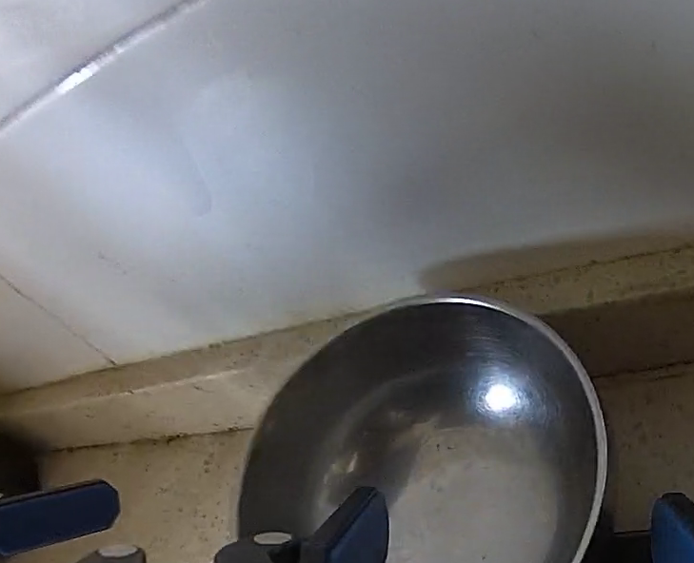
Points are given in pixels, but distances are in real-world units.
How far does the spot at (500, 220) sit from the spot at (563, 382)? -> 5.6 cm
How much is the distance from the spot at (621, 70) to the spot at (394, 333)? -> 9.5 cm
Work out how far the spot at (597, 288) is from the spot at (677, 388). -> 4.6 cm
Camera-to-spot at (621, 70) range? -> 15.1 cm
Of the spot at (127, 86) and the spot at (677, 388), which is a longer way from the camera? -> The spot at (677, 388)
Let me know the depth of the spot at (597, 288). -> 20.3 cm
